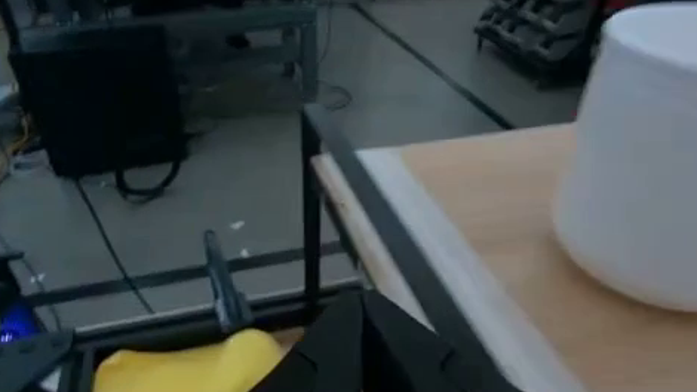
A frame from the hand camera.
what's the in-plane offset to the white mug seen at [674, 205] from the tool tip's line
Answer: 4.6 inches to the right / 0.2 inches up.
Tell me how much farther the gripper must advance to line up with the white mug seen at [674, 205].
Answer: Approximately 2.7 inches.
Need to align with the yellow cloth seen at [205, 376]: what's my horizontal and vertical correction?
Answer: 3.4 inches to the left / 5.5 inches down.
What is the forward (approach-axis) distance from the jaw tips to the yellow cloth seen at [205, 376]?
Answer: Approximately 6.6 inches.
